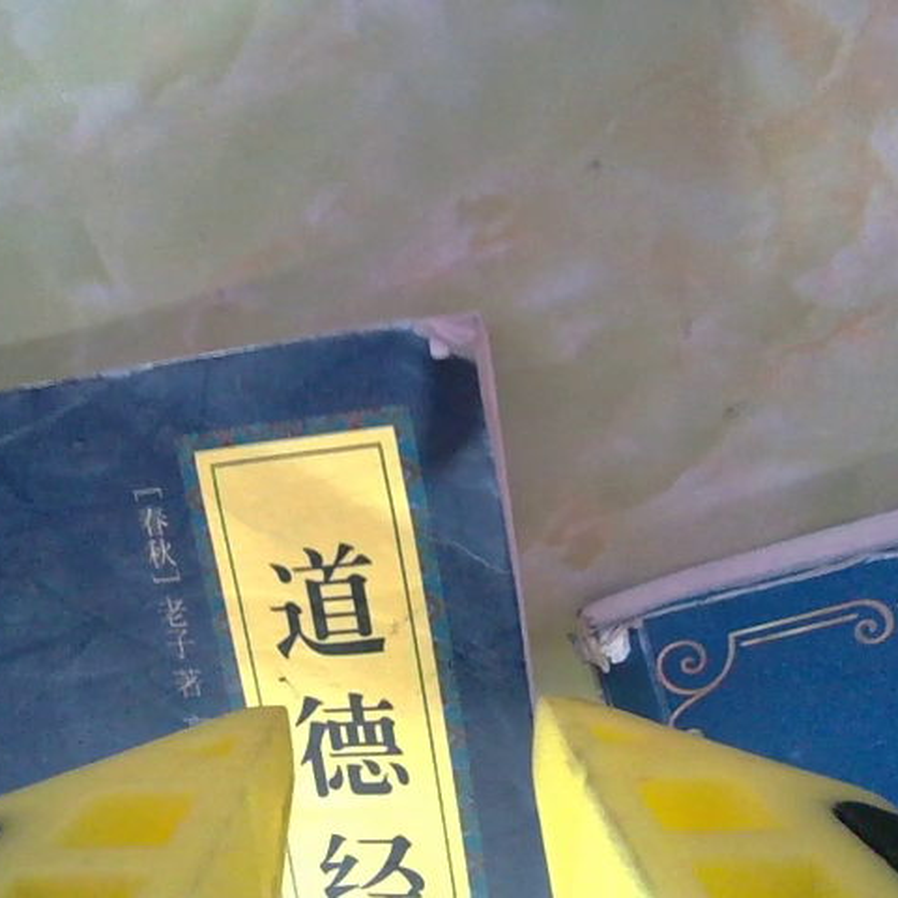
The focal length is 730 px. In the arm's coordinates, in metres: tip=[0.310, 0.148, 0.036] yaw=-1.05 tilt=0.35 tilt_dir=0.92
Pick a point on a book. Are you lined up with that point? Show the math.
Book: pixel (77, 562)
Spot straight below the gripper: (424, 688)
Error right in the image ≈ -0.053 m
Error up in the image ≈ 0.019 m
Image right, in the arm's axes = (cos(yaw), sin(yaw)) = (cos(-1.05), sin(-1.05)) = (0.498, -0.867)
Image up, in the arm's axes = (-sin(yaw), cos(yaw)) = (0.867, 0.498)
Move = error right × image right + error up × image up = -0.053 × (0.498, -0.867) + 0.019 × (0.867, 0.498) = (-0.010, 0.055) m
New position = tip + move = (0.310, 0.148) + (-0.010, 0.055) = (0.300, 0.203) m
Length of the move = √((-0.010)² + 0.055²) = 0.056 m
Lined up (within 0.02 m)? 0.056 ≥ 0.02, so no
